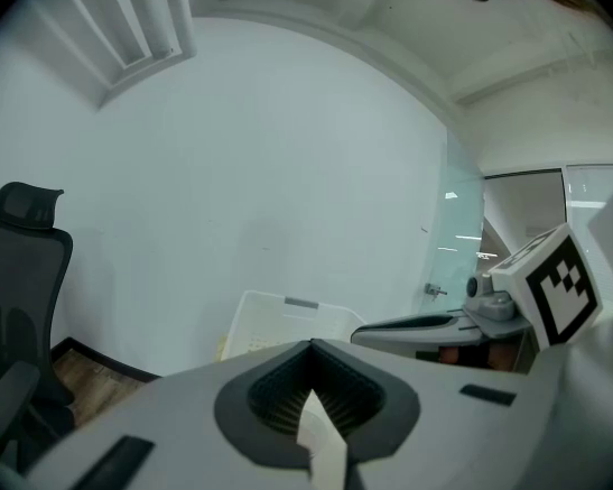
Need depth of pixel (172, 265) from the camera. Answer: 0.679 m
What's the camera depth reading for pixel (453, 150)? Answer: 1.112 m
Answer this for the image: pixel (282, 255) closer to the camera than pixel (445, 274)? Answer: Yes
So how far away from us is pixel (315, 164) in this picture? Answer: 0.842 m
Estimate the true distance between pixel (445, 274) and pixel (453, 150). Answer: 1.094 m
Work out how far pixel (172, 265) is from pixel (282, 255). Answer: 0.540 m
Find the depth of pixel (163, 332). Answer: 0.667 m
